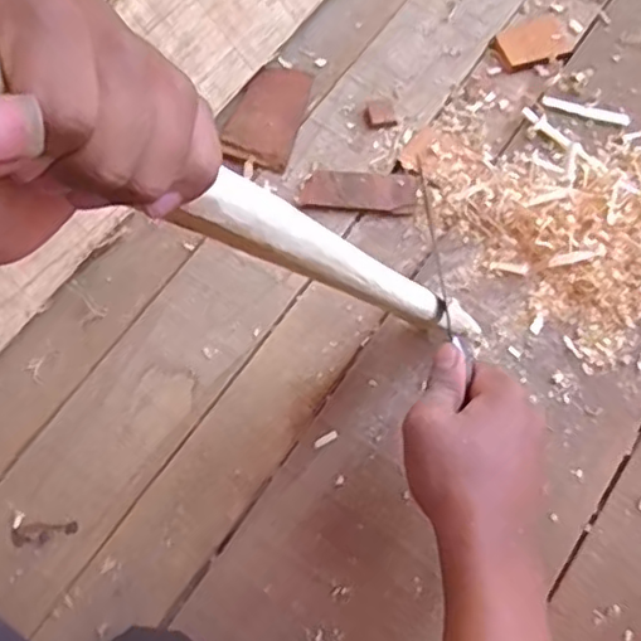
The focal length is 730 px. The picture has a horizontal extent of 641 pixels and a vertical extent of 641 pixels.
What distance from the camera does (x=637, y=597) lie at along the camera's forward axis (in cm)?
47.6

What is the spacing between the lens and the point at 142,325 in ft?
1.785

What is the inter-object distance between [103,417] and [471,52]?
0.435 m

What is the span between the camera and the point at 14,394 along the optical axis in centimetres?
52.5

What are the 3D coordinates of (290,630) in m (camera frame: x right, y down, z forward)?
(-0.020, 0.201, 0.467)

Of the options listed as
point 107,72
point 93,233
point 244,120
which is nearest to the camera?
point 107,72

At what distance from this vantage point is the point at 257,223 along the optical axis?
0.895 feet

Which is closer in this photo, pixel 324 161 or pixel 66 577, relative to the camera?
pixel 66 577

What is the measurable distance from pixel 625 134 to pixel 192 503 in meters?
0.452

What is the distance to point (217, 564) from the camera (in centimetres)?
48.1

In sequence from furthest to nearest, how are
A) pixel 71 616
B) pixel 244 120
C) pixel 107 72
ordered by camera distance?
pixel 244 120, pixel 71 616, pixel 107 72

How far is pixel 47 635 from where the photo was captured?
477mm

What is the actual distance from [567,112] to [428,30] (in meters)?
0.142

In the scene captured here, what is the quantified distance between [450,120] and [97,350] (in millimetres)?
343

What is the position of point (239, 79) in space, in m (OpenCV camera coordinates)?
(-0.066, -0.198, 0.606)

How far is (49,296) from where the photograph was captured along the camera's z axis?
0.533 meters

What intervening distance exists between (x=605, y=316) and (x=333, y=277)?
11.37 inches

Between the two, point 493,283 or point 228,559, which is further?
point 493,283

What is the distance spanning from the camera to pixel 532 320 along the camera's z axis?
543mm

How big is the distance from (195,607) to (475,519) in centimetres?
21.1

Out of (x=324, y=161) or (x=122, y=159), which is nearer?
(x=122, y=159)

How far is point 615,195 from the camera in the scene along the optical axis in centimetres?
56.9

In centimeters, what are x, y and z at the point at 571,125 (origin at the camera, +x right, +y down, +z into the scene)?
(20.8, -16.2, 60.6)
